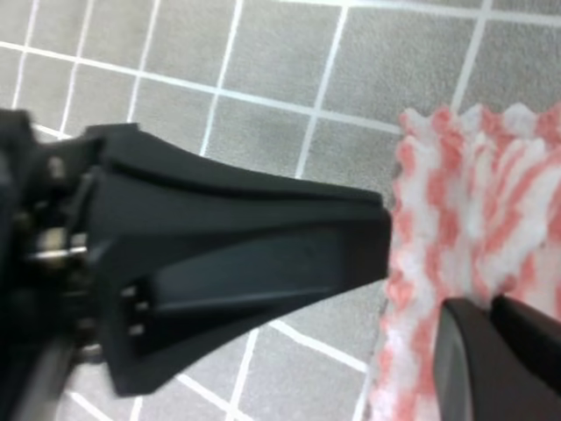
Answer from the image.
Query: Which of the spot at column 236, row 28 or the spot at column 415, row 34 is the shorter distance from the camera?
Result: The spot at column 415, row 34
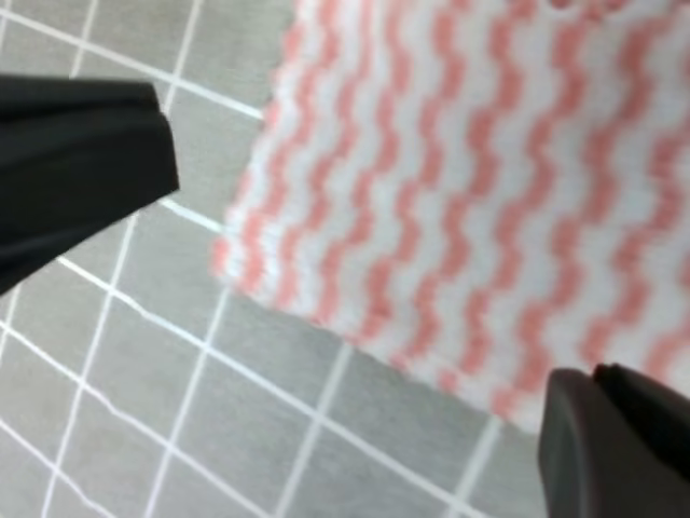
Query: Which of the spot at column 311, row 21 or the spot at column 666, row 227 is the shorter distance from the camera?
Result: The spot at column 666, row 227
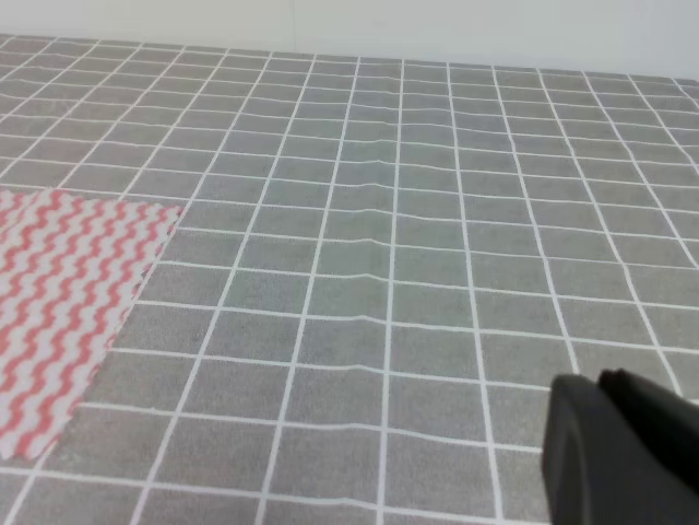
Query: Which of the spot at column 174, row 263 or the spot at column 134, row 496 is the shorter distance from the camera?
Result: The spot at column 134, row 496
